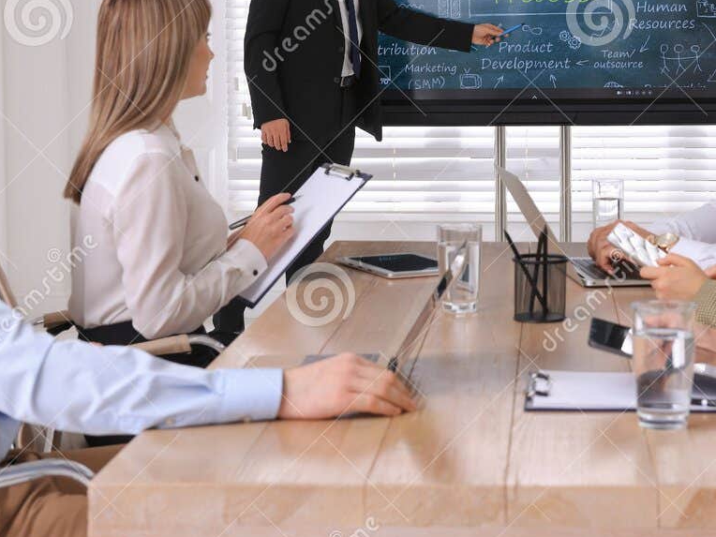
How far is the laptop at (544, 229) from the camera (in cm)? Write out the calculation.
Edges: (496, 170), (642, 286)
Real size ≈ 32.9 cm
Apparent size = √((642 − 496)² + (286 − 170)²) = 186 px
Focal length ≈ 1380 px
Depth = focal length × real size / apparent size = 1380 × 32.9 / 186 = 244.1 cm
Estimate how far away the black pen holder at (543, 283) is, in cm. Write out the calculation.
Edges: (539, 252), (539, 323)
Real size ≈ 11.0 cm
Apparent size = 323 − 252 = 71 px
Depth = focal length × real size / apparent size = 1380 × 11.0 / 71 = 213.8 cm
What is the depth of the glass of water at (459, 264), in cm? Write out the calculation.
Edges: (459, 226), (459, 314)
Real size ≈ 14.0 cm
Apparent size = 314 − 226 = 88 px
Depth = focal length × real size / apparent size = 1380 × 14.0 / 88 = 219.5 cm
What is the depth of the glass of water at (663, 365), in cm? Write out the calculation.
Edges: (663, 302), (663, 429)
Real size ≈ 14.2 cm
Apparent size = 429 − 302 = 127 px
Depth = focal length × real size / apparent size = 1380 × 14.2 / 127 = 154.3 cm
